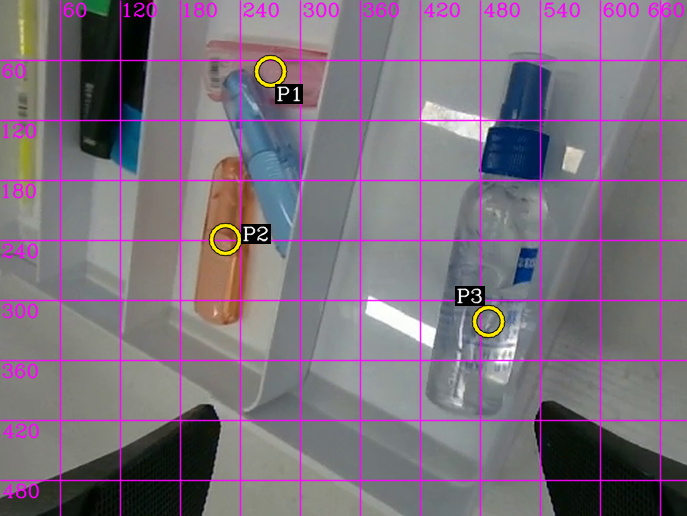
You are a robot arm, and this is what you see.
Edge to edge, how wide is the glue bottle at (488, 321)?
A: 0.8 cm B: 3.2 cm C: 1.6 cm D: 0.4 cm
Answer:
B
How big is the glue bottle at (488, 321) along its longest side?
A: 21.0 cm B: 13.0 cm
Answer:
B
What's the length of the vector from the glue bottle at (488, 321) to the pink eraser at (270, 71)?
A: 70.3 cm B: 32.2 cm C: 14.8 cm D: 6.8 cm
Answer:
C
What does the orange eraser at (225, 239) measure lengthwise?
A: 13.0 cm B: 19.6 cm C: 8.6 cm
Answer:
C
